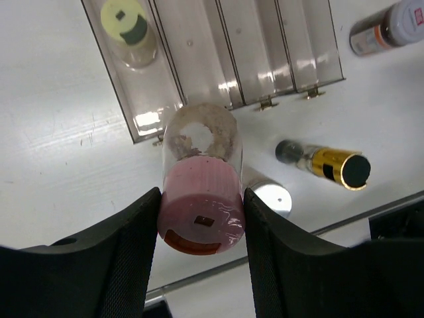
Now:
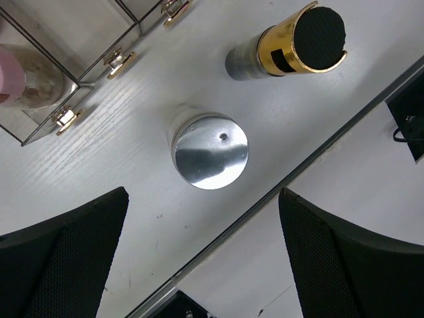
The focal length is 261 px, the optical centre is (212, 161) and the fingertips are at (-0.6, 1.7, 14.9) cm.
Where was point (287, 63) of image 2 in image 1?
[332, 174]
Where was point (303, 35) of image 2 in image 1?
[349, 166]
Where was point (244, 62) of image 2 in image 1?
[295, 155]
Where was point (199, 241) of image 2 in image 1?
[191, 268]
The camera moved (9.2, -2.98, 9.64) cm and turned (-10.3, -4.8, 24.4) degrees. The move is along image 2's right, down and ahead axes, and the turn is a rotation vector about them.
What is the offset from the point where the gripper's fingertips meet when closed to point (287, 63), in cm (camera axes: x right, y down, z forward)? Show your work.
Match in image 1: (332, 174)
Lens distortion: small
With the camera's turn undone = (332, 174) rotated by (10.3, 4.8, -24.4) degrees = (346, 68)
Parallax in x = 346 − 287 = 59 px
Pixels from centre = 346 − 212 = 134 px
Depth = (focal length × move right − pixels from centre × move ahead) / parallax = (261 × 9.2 − 134 × 9.64) / 59 = (2401.2 − 1291.76) / 59 = 1109.44 / 59 = 18.8 cm
Right of the camera = (x − centre x) × depth / focal length = (287 − 212) × 18.8 / 261 = 5.4 cm
Down from the camera = (y − centre y) × depth / focal length = (63 − 161) × 18.8 / 261 = -7.1 cm
From the fingertips = (right, down, depth) − fingertips = (5.4, -7.1, 18.8) − (-0.6, 1.7, 14.9) = (6.0, -8.8, 3.9) cm
If I closed now, would that point be between the fingertips? no
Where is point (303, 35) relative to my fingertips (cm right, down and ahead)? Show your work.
Match in image 1: (349, 166)
Lens distortion: small
With the camera's turn undone = (349, 166) rotated by (10.3, 4.8, -24.4) degrees = (361, 52)
Parallax in x = 361 − 303 = 58 px
Pixels from centre = 361 − 212 = 149 px
Depth = (focal length × move right − pixels from centre × move ahead) / parallax = (261 × 9.2 − 149 × 9.64) / 58 = (2401.2 − 1436.36) / 58 = 964.84 / 58 = 16.6 cm
Right of the camera = (x − centre x) × depth / focal length = (303 − 212) × 16.6 / 261 = 5.8 cm
Down from the camera = (y − centre y) × depth / focal length = (35 − 161) × 16.6 / 261 = -8.0 cm
From the fingertips = (right, down, depth) − fingertips = (5.8, -8.0, 16.6) − (-0.6, 1.7, 14.9) = (6.4, -9.7, 1.7) cm
If I closed now, would that point be between the fingertips? no
